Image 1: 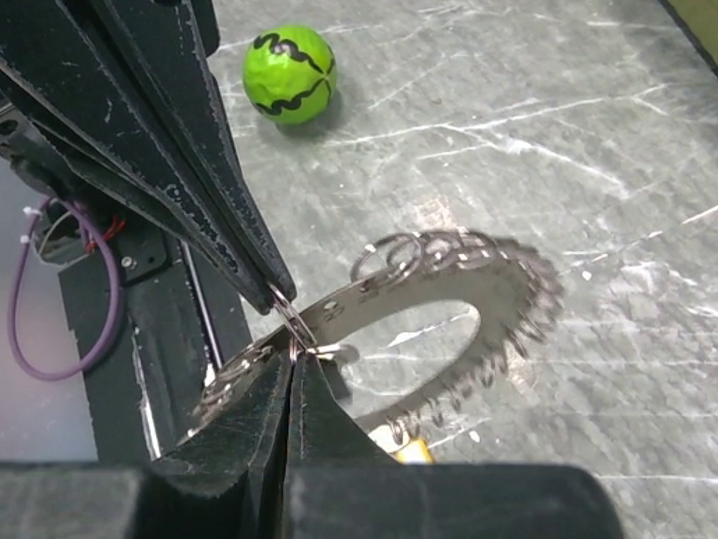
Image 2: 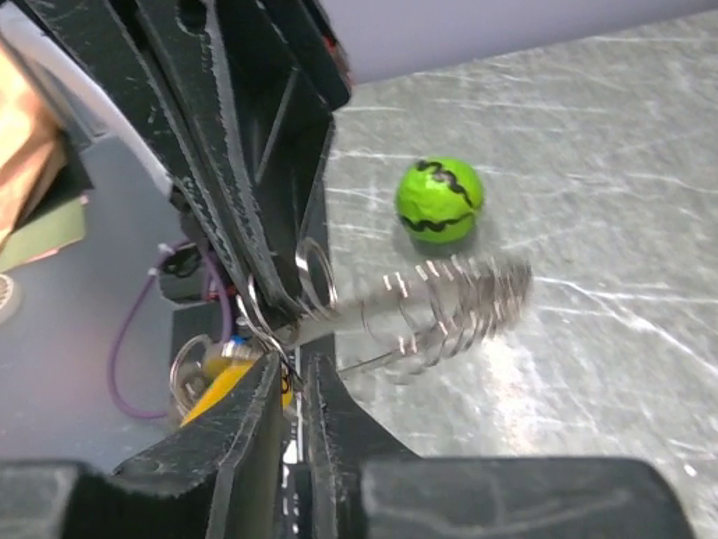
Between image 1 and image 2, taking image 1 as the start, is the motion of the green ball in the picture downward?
yes
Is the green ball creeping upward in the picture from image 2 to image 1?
yes
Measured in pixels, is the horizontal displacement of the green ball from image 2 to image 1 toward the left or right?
left
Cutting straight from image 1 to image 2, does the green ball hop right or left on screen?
right
